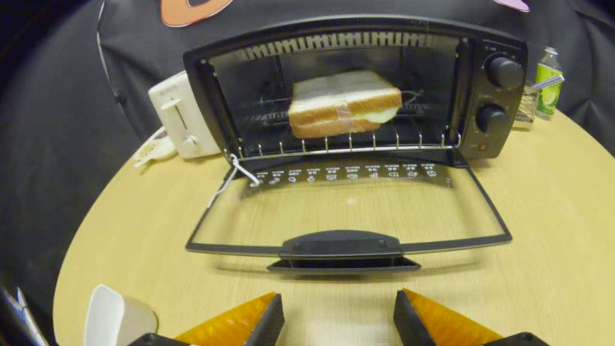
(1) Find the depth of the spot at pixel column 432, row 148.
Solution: 247mm.
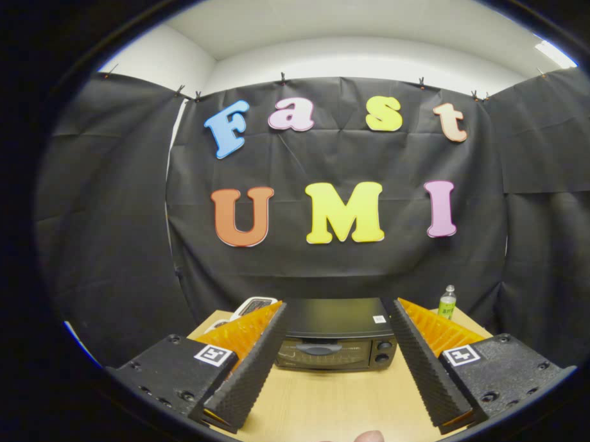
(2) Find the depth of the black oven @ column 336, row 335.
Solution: 428mm.
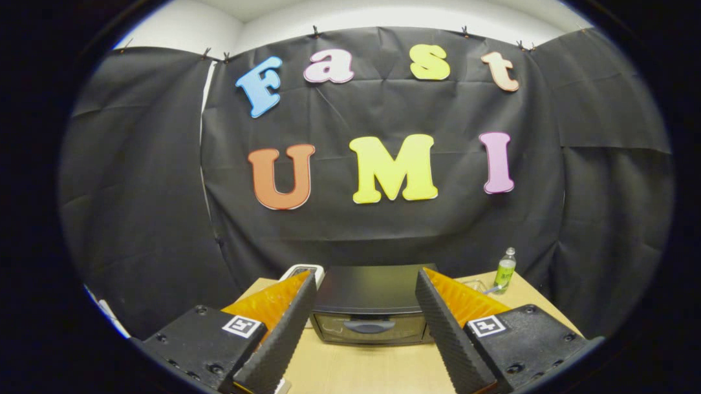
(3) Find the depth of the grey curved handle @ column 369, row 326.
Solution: 359mm.
